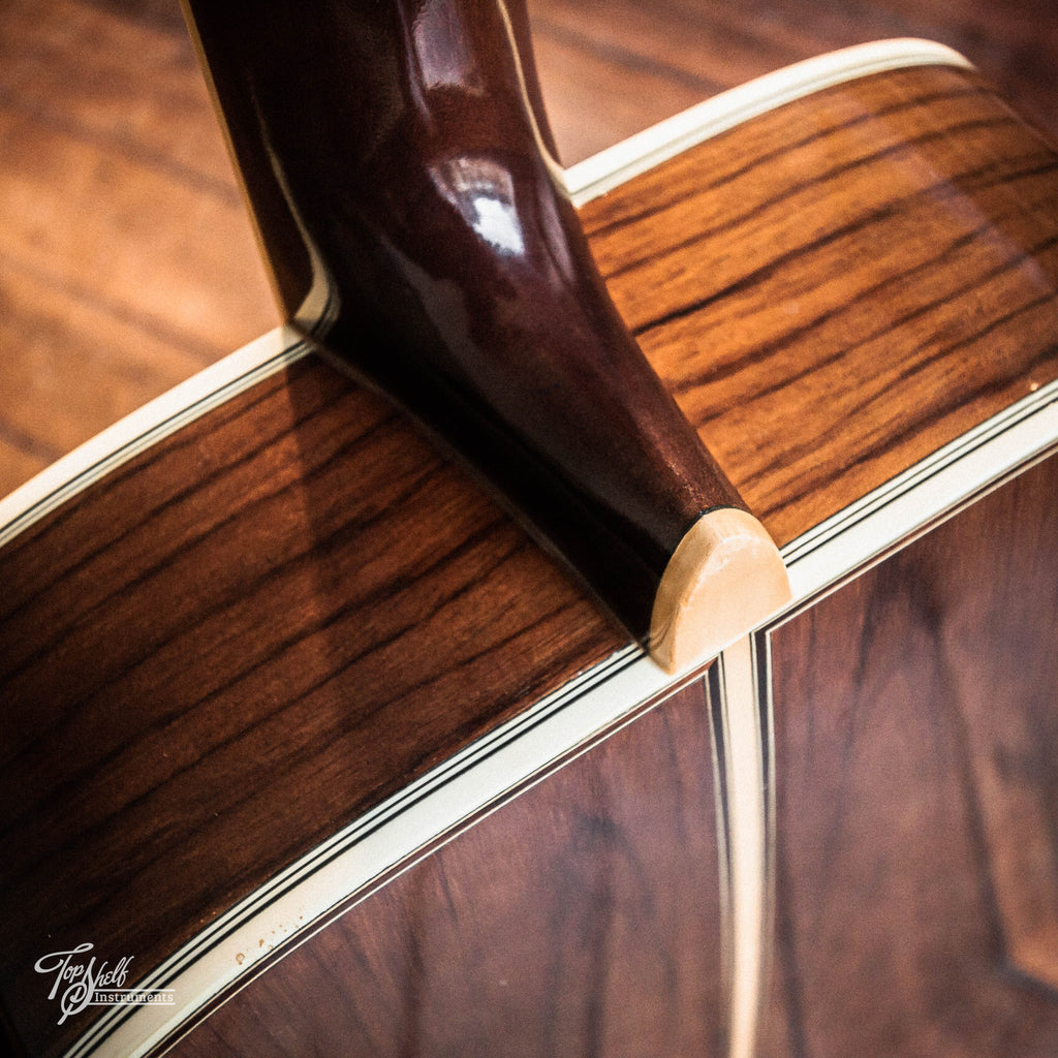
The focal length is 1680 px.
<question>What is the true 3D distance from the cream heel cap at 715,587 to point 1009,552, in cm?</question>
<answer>8.5 centimetres.</answer>
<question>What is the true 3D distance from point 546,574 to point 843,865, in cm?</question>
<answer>9.2 centimetres.</answer>
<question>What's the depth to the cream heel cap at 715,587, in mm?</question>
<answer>306 millimetres.</answer>
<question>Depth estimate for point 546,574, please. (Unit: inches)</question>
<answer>13.1 inches.</answer>
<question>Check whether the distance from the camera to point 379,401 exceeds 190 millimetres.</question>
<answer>Yes.</answer>
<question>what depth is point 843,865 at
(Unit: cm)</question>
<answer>35.7 centimetres.</answer>
